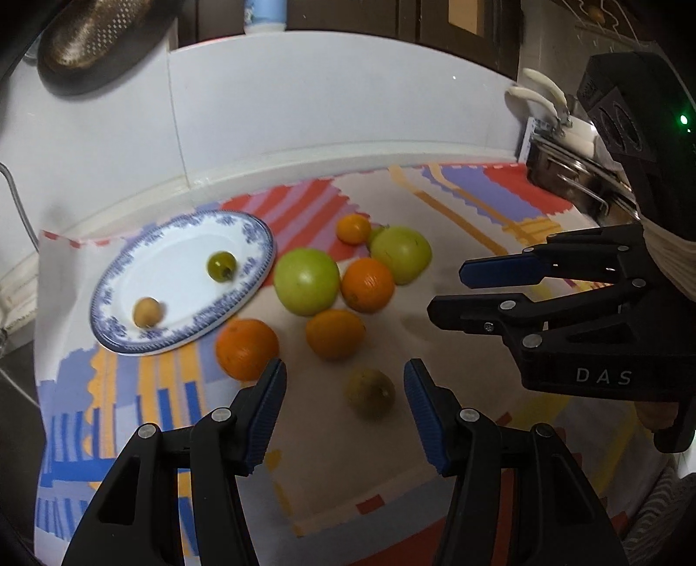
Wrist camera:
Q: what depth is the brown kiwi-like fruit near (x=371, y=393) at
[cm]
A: 13.9cm
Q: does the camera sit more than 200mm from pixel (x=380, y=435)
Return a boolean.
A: false
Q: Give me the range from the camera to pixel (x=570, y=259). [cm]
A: 10.8cm
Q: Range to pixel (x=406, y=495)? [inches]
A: 4.5in
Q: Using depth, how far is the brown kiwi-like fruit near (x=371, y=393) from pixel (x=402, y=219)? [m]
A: 0.236m
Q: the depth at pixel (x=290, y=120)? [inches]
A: 12.2in
